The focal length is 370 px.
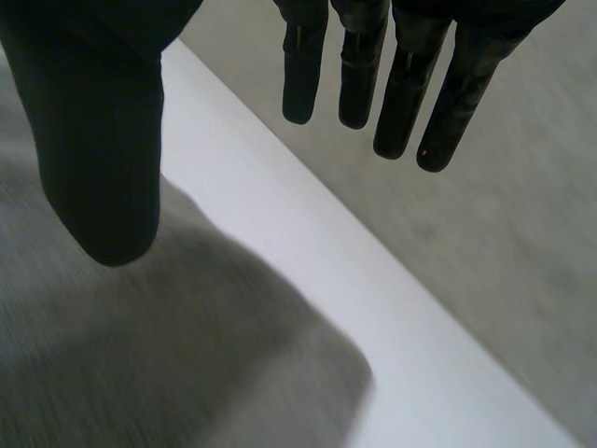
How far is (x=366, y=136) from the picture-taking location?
66.2cm

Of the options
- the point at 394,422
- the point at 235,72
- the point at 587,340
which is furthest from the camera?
the point at 235,72

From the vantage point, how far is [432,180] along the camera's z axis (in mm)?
618

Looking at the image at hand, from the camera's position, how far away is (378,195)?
26.02 inches

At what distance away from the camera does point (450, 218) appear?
611 millimetres

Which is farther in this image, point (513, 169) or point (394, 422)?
point (513, 169)

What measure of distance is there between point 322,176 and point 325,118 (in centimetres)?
11.0

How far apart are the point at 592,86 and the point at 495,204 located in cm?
20.4

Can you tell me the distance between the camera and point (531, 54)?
1.775 ft

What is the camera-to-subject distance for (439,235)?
0.620 m

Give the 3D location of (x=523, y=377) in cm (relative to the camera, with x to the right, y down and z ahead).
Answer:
(36.5, 25.0, 58.1)

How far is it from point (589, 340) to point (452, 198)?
0.284 meters

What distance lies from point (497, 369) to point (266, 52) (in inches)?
27.86

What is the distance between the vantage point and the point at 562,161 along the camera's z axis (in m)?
0.535

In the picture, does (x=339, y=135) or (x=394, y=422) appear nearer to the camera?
(x=394, y=422)

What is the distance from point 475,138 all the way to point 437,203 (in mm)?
118

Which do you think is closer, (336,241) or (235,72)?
(336,241)

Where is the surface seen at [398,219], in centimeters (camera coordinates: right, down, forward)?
(18.2, -0.2, 64.8)

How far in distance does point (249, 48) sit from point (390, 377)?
2.178 ft

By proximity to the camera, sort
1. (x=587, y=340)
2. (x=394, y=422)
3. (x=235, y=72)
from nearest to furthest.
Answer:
(x=394, y=422)
(x=587, y=340)
(x=235, y=72)

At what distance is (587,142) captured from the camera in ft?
1.705

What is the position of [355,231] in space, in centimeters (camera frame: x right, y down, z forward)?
(10.5, 1.7, 63.9)

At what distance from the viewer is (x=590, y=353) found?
53.9 cm
